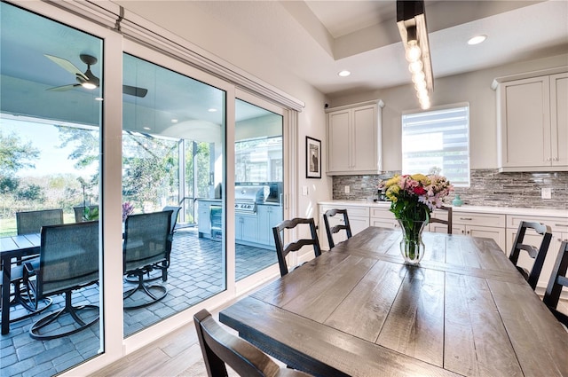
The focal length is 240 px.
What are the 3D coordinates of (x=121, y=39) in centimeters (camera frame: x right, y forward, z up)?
(-112, 166, 102)

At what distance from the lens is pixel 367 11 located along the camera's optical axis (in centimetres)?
256

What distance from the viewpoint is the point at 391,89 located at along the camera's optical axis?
3900 millimetres

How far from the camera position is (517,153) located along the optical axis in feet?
9.46

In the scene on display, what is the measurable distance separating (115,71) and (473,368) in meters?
2.31

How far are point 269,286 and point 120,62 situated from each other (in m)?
1.77

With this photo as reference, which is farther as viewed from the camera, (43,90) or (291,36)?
(291,36)

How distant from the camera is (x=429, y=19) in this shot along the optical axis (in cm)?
247

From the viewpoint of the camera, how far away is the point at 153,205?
2039 millimetres

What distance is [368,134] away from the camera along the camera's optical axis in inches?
151

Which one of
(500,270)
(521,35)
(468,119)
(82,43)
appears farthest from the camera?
(468,119)

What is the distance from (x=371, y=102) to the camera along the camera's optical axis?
3789 mm

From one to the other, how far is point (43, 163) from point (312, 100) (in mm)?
3339

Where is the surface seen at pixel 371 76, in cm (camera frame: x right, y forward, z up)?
(126, 350, 161)

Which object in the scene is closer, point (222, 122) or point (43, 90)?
point (43, 90)

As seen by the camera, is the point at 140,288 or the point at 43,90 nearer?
the point at 43,90

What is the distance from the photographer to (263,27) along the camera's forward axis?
243 centimetres

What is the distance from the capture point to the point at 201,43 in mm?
2156

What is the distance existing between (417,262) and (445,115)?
3.02 metres

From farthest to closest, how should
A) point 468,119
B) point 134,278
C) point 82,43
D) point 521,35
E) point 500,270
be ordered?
1. point 468,119
2. point 521,35
3. point 134,278
4. point 82,43
5. point 500,270

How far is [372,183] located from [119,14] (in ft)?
12.2

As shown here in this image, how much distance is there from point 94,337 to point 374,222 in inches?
126

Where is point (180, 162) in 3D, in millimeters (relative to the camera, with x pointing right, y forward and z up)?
(-966, 2268, 240)
